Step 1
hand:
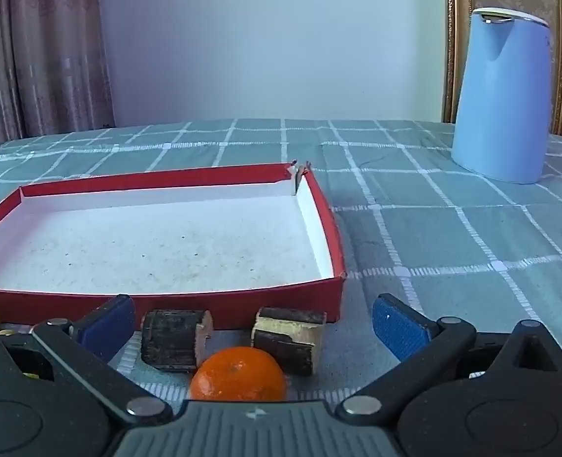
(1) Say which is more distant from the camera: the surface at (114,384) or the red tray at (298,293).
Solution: The red tray at (298,293), by depth.
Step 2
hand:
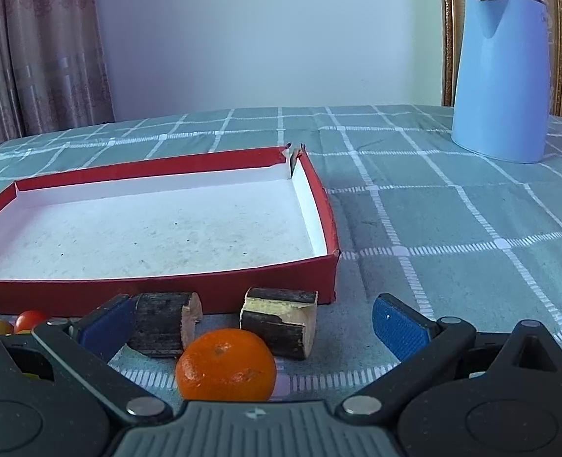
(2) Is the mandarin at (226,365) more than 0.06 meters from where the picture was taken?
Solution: yes
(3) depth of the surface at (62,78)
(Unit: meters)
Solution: About 1.127 meters.
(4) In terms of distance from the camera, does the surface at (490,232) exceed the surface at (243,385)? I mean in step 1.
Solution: yes
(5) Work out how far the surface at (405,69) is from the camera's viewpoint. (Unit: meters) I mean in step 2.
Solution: 1.032 meters or so.
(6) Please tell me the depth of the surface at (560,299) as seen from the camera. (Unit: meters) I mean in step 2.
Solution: Somewhere near 0.202 meters.
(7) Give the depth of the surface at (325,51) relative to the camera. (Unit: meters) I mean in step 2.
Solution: Estimated at 1.073 meters.
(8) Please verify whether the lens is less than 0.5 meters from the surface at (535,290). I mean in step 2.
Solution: yes
